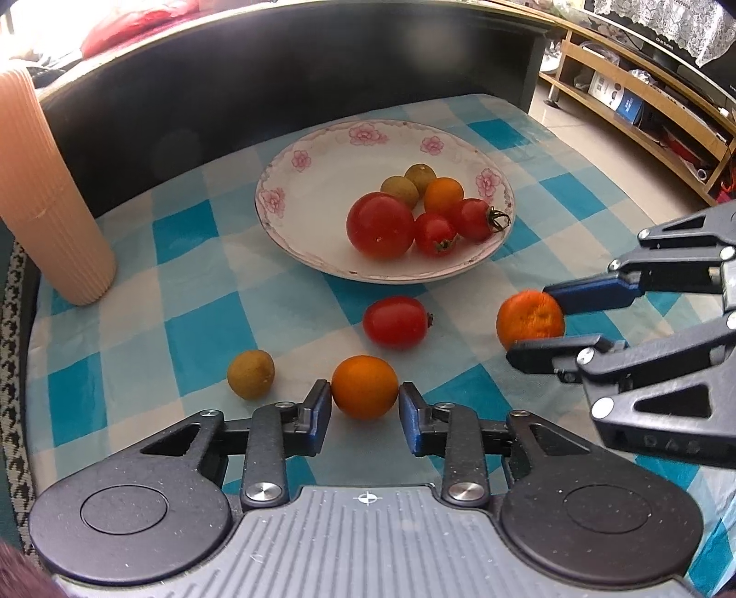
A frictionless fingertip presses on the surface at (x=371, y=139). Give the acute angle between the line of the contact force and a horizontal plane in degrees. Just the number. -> 46
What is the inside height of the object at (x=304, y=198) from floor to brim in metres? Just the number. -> 0.028
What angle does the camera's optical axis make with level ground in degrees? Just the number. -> 57
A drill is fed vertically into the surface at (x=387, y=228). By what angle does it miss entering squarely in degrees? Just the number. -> 48
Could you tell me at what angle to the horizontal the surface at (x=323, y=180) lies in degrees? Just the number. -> 11
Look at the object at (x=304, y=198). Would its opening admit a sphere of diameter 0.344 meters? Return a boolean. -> false
